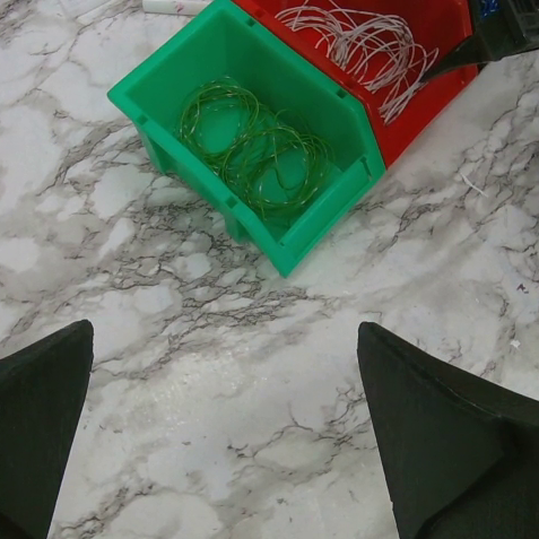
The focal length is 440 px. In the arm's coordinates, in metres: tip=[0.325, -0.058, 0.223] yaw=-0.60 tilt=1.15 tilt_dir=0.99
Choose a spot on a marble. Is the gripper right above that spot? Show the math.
Marble: pixel (226, 429)
Spot straight below the gripper: (245, 372)
Gap right in the picture: about -0.015 m
Gap up in the picture: about -0.043 m
Picture right, in the arm's axes = (cos(yaw), sin(yaw)) = (cos(-0.60), sin(-0.60)) = (0.825, -0.565)
Picture up, in the arm's axes = (-sin(yaw), cos(yaw)) = (0.565, 0.825)
Move = gap right * picture right + gap up * picture up = -0.015 * (0.825, -0.565) + (-0.043) * (0.565, 0.825) = (-0.037, -0.027) m
New position = tip + move = (0.325, -0.058) + (-0.037, -0.027) = (0.288, -0.085) m
Length of the move = sqrt((-0.037)^2 + (-0.027)^2) = 0.046 m
Lined up (within 0.02 m)? 0.046 >= 0.02, so no
